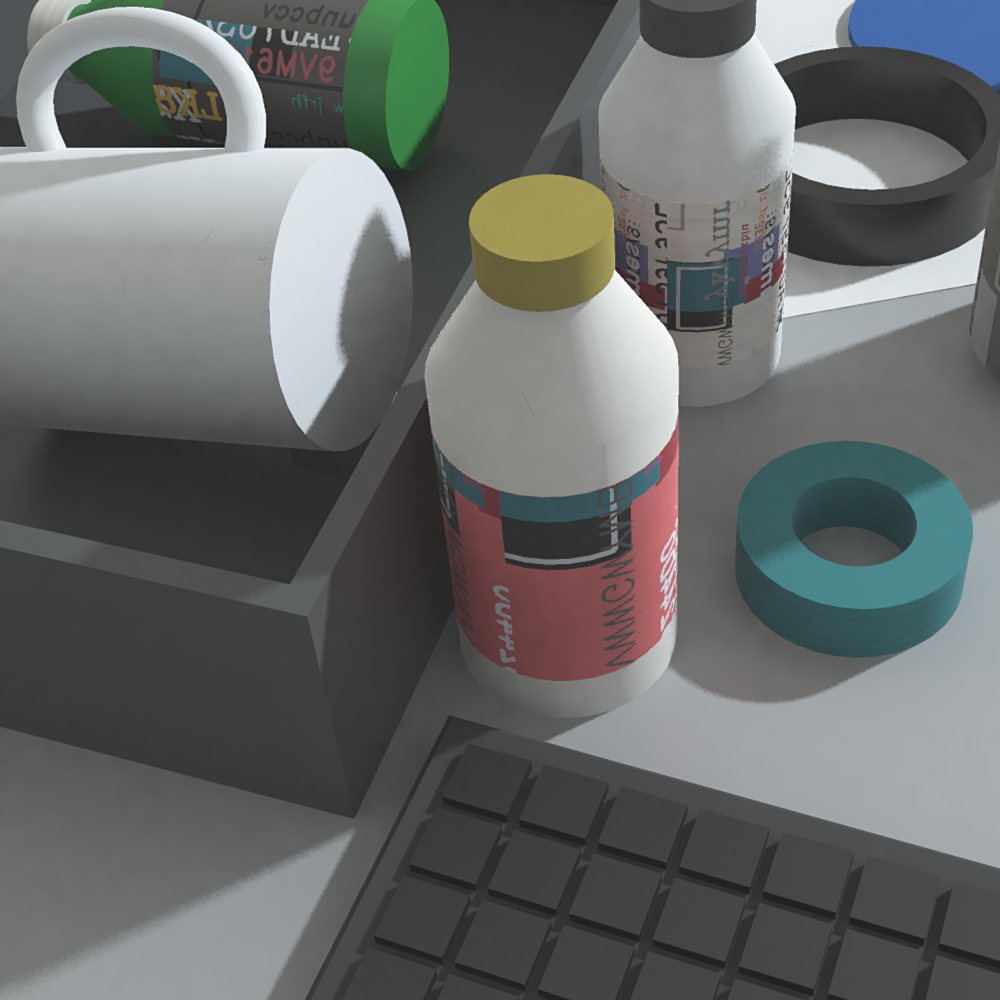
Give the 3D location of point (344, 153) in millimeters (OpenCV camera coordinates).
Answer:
(-40, -90, 441)

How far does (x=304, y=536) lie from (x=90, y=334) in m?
0.082

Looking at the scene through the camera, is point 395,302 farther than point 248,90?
Yes

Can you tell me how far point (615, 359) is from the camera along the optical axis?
14.20 inches

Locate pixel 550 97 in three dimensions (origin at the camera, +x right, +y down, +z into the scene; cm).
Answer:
(1.8, -14.6, 61.9)

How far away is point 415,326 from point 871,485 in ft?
0.516

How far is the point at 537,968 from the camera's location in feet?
1.195

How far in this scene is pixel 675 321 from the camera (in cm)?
48.1

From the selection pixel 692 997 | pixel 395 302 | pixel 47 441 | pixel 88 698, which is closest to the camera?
pixel 692 997

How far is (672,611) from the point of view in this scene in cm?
42.6

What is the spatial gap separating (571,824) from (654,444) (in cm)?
8.8

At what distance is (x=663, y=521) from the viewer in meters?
0.396

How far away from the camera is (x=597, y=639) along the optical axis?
40.7cm

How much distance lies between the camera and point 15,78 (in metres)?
0.651

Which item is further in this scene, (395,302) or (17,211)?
(395,302)

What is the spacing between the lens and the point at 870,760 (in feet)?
1.353

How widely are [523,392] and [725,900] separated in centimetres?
11.8

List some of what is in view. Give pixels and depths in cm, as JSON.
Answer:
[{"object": "bottle", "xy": [703, 189], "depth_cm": 44.8}]
